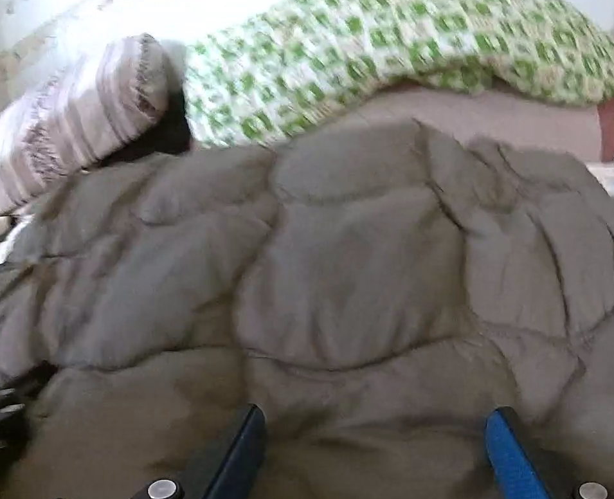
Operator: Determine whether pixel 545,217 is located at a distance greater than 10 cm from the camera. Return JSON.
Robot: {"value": true}
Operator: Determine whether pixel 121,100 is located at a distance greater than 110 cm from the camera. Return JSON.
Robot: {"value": false}
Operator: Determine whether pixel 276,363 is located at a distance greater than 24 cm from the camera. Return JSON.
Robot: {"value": false}
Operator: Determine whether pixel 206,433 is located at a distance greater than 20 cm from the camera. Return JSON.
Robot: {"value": false}
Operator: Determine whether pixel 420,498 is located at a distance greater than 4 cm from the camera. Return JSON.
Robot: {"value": true}
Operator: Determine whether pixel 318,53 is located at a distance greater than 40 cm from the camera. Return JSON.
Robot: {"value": true}
